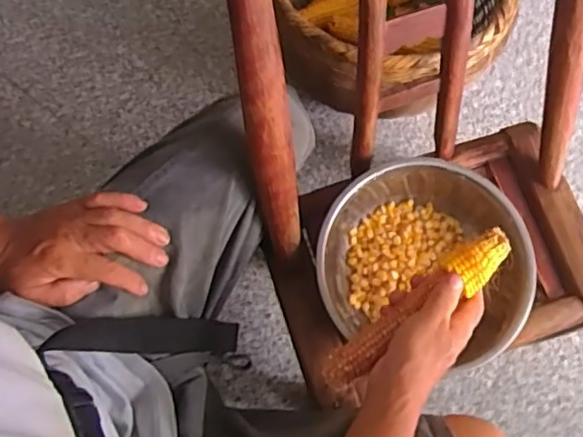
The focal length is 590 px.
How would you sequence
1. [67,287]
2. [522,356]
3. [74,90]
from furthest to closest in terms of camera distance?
[74,90], [522,356], [67,287]

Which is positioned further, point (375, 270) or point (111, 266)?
point (375, 270)

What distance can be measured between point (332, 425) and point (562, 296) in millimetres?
316

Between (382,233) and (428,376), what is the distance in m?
0.23

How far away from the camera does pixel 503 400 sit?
36.20 inches

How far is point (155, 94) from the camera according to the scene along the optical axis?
1068mm

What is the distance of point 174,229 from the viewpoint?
22.30 inches

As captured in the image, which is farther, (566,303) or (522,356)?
(522,356)

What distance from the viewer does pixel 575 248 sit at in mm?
662

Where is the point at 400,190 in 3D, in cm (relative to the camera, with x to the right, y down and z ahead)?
(13.2, -3.5, 70.0)

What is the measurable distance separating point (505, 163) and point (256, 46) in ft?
1.31

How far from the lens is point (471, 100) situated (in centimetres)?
105.1

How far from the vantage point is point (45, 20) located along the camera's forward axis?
1.10 m

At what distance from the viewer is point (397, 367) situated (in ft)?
1.65

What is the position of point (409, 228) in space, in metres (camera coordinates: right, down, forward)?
(0.140, 0.011, 0.690)

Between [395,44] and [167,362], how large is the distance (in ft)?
1.19

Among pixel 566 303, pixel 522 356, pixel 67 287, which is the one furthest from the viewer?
pixel 522 356

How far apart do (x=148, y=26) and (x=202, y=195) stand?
0.68 m

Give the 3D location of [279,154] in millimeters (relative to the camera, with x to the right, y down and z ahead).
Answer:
(-10, -58, 524)

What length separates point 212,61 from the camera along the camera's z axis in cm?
106.8

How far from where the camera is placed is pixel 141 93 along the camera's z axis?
1.07 meters

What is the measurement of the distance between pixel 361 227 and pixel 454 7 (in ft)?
0.92
